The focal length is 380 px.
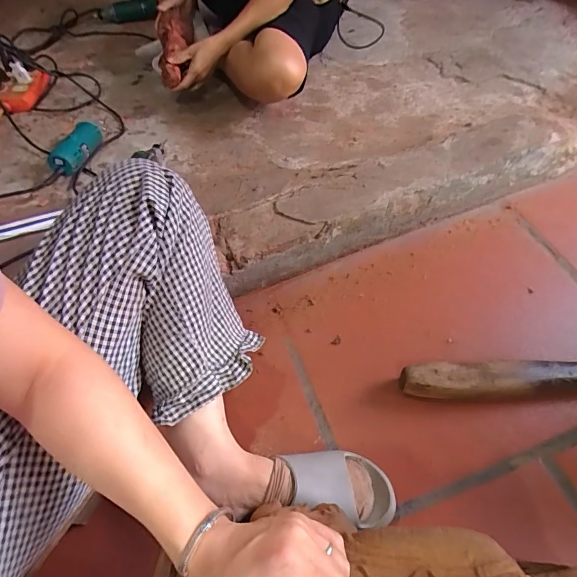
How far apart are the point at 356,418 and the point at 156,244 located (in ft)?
1.201

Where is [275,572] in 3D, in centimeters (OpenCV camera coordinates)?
(-0.8, 18.1, 24.2)

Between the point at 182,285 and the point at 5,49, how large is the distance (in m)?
0.975

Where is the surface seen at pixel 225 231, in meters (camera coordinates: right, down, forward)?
(-0.107, -0.098, 0.647)

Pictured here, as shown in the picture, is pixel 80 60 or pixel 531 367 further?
pixel 80 60

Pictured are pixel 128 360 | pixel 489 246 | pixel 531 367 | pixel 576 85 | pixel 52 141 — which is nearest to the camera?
pixel 128 360

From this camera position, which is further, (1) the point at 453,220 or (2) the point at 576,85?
(2) the point at 576,85

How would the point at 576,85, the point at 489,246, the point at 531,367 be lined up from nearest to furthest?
1. the point at 531,367
2. the point at 489,246
3. the point at 576,85

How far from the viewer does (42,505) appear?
367 millimetres

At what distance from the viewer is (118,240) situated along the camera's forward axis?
39.3cm

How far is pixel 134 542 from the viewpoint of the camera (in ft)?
1.594

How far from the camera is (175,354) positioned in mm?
429

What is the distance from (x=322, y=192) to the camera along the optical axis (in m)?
0.678

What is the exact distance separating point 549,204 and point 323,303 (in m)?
0.519

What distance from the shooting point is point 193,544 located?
0.276 m

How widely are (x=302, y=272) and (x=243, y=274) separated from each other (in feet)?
0.395

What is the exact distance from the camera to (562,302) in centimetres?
65.5

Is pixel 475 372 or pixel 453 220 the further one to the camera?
pixel 453 220

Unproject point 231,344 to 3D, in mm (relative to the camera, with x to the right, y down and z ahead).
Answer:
(-72, 71, 478)

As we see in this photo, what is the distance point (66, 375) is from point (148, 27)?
46.67 inches

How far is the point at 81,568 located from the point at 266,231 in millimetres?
517

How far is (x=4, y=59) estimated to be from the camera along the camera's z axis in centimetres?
94.4

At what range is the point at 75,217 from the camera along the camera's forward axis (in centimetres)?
40.4
